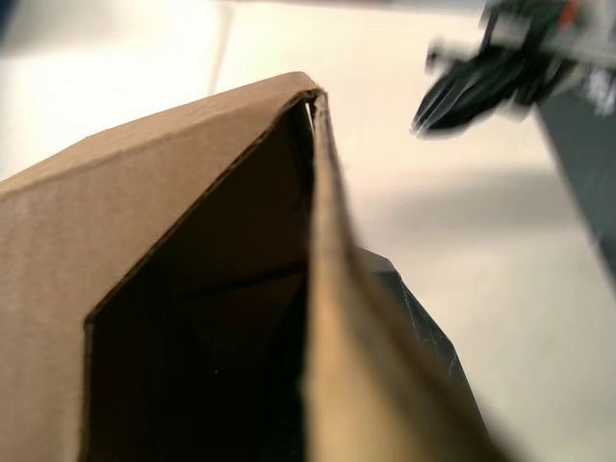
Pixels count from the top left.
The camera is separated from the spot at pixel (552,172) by 39.8 cm.
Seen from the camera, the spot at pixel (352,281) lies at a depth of 7.3 cm.
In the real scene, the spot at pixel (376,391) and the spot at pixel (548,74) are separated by 22.4 cm, point to point.
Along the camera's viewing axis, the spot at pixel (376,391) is 5.2 cm out.
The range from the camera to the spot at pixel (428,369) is 6.1 cm.
